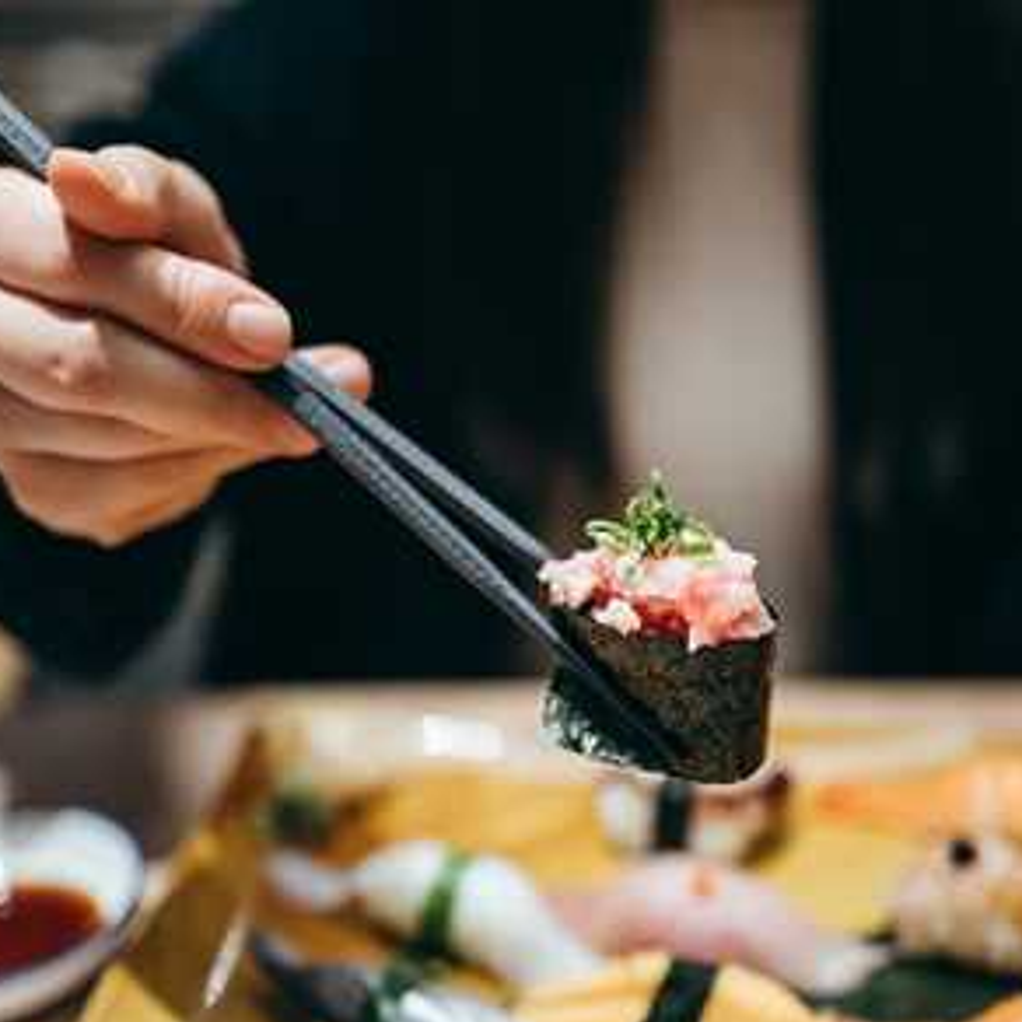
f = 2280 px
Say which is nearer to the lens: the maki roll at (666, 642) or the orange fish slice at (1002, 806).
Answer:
the maki roll
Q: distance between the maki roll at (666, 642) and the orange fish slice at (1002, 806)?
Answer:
~6.6 in
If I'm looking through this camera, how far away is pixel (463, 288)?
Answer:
~27.0 in
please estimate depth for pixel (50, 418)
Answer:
~18.3 in
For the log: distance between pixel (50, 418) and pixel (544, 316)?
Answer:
~9.8 in
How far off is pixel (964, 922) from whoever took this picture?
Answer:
~19.7 in
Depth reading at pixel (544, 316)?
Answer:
~27.1 in
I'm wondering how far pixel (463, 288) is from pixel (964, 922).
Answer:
~10.8 in
